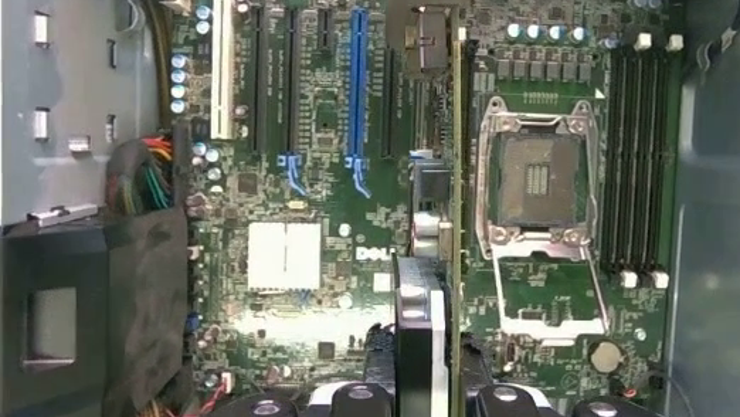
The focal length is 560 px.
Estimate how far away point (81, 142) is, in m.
0.259
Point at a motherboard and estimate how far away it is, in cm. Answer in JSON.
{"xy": [322, 148], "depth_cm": 35.0}
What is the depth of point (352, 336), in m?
0.356
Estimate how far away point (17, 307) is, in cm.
20.8
